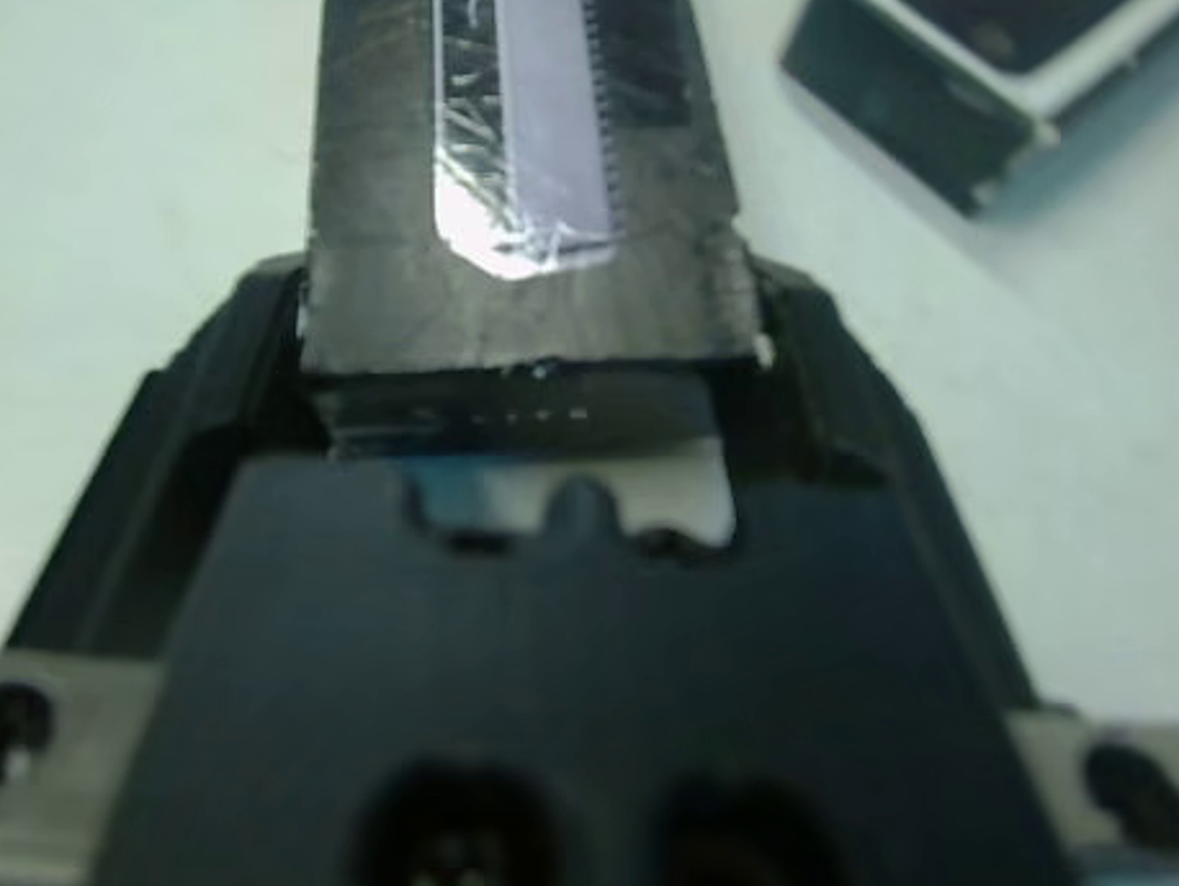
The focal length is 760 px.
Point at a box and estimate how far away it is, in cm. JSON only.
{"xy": [529, 261], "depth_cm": 9.1}
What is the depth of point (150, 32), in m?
0.14
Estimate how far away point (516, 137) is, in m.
0.10
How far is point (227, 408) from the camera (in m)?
0.08
